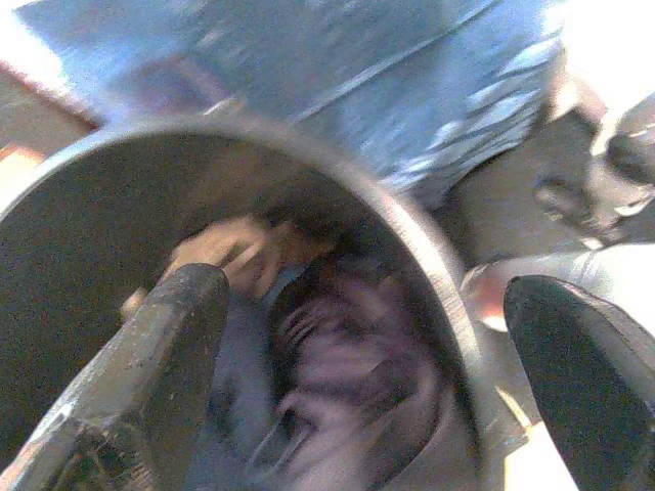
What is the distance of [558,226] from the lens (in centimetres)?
83.9

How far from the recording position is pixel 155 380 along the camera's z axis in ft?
0.202

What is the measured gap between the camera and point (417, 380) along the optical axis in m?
0.206

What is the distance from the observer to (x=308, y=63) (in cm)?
35.8

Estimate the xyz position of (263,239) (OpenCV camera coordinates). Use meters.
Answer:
(-0.052, -0.005, 0.313)

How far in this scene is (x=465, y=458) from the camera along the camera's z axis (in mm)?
171

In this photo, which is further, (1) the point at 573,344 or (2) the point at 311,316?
(2) the point at 311,316

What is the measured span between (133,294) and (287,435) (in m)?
0.162

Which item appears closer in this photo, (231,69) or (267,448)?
(267,448)

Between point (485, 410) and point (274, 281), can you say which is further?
point (274, 281)

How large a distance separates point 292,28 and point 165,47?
9.7 cm

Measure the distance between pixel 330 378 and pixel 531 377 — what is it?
0.156m

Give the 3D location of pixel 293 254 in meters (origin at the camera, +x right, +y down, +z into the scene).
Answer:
(-0.031, 0.006, 0.321)

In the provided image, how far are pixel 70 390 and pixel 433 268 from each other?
0.134 m

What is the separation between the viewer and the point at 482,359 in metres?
0.159

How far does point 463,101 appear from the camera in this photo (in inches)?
19.67

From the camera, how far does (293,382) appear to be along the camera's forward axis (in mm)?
246
